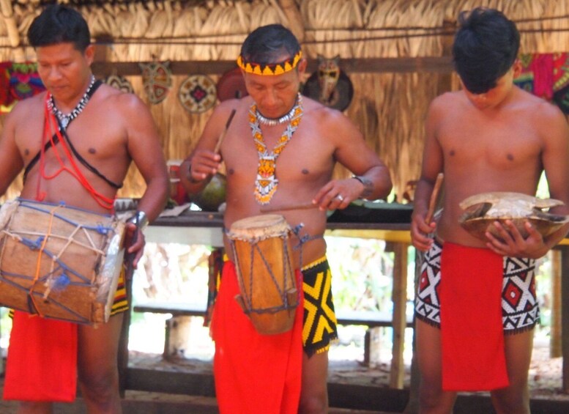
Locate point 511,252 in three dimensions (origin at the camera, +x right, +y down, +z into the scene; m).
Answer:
(0.84, 0.17, 3.65)

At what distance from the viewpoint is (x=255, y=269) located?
145 inches

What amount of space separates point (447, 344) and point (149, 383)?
2.52 metres

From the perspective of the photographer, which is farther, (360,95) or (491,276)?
(360,95)

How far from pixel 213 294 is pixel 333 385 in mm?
949

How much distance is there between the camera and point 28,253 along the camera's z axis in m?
3.63

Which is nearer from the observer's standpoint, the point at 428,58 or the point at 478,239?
the point at 478,239

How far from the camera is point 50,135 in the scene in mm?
4078

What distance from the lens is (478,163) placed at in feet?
13.1

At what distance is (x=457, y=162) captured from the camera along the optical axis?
4055 millimetres

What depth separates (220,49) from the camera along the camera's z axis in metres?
6.66

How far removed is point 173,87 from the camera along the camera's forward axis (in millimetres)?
6914

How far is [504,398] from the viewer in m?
4.01

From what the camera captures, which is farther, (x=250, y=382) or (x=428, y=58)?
(x=428, y=58)

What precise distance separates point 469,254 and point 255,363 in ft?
3.18

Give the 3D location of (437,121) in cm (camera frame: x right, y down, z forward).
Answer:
(65, -36, 417)

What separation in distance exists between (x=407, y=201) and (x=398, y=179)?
0.45 m

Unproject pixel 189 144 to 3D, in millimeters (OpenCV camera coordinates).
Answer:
(-674, -441, 6965)

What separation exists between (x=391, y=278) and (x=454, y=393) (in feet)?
15.3

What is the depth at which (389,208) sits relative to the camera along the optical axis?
214 inches

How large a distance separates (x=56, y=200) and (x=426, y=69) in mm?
3092
